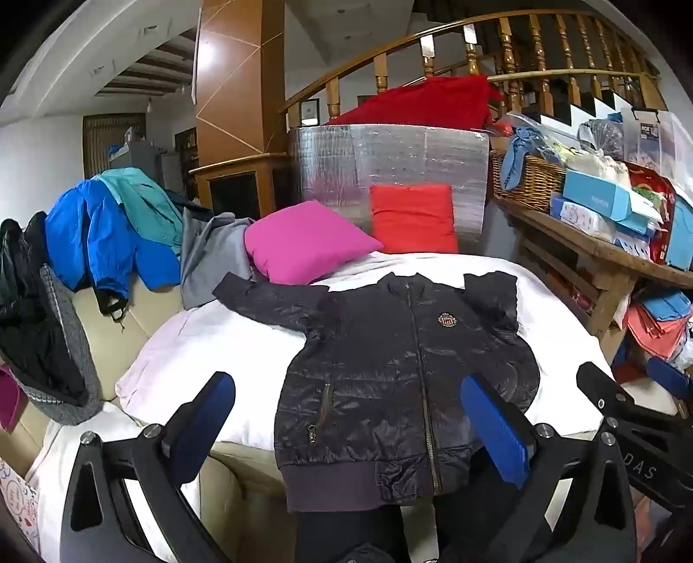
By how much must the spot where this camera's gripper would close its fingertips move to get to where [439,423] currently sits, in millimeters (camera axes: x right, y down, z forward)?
(123, 133, 179)

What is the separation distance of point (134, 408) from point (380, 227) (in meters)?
1.164

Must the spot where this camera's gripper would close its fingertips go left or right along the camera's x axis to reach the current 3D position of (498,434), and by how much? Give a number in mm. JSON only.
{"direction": "right", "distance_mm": 53}

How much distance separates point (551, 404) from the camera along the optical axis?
381mm

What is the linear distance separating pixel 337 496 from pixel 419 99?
4.891 ft

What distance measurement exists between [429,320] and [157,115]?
5.543 m

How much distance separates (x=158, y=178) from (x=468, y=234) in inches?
181.93

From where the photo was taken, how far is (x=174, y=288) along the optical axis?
71.8 cm

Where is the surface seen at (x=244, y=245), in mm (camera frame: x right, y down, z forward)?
(-358, -180, 873)

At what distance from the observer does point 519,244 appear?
1.260 meters

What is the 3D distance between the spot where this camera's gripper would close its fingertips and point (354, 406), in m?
0.320

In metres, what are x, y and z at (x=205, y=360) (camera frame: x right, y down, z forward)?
(-0.333, 0.149, 0.554)

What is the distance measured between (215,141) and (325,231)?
30.71 inches

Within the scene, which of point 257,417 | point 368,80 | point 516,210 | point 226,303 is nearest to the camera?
point 257,417

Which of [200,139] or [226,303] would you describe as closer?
[226,303]

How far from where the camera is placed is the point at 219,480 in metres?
0.382

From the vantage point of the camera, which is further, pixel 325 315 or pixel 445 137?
pixel 445 137

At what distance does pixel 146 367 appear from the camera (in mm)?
526

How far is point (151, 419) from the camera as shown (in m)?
0.427

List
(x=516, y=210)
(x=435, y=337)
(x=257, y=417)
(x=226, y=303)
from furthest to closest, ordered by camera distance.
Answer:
1. (x=516, y=210)
2. (x=226, y=303)
3. (x=435, y=337)
4. (x=257, y=417)

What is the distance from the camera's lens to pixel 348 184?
1284mm

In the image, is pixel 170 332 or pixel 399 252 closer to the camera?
pixel 170 332

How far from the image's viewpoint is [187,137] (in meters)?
3.573

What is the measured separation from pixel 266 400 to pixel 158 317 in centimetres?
46.3

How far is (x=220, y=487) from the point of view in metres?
0.373

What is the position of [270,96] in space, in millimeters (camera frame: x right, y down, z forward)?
(-374, -986, 993)

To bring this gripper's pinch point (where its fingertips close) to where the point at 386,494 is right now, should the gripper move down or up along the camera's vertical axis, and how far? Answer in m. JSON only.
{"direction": "down", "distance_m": 0.208}
